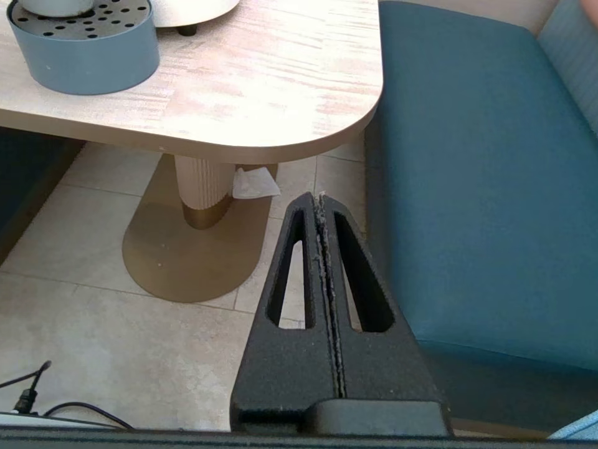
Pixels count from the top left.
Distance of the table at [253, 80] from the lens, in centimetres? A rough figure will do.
approx. 39 cm
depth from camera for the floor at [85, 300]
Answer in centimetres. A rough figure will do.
approx. 96 cm
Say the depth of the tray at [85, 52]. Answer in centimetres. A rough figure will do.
approx. 31 cm
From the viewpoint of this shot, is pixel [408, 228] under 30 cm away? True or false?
false
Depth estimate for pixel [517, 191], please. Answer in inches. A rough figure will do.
approx. 30 in
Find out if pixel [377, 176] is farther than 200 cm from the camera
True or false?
false
